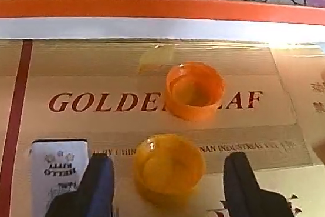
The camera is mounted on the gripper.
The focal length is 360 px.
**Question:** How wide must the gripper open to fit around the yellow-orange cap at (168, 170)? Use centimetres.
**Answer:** About 3.1 cm.

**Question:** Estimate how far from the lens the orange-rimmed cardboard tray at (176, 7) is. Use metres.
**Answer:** About 0.194 m.

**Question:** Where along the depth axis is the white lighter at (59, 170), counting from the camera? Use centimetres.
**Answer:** About 13.9 cm.

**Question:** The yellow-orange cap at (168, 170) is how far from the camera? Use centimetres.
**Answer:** About 15.3 cm.

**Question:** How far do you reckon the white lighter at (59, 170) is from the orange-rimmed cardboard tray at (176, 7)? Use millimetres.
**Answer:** About 105 mm.

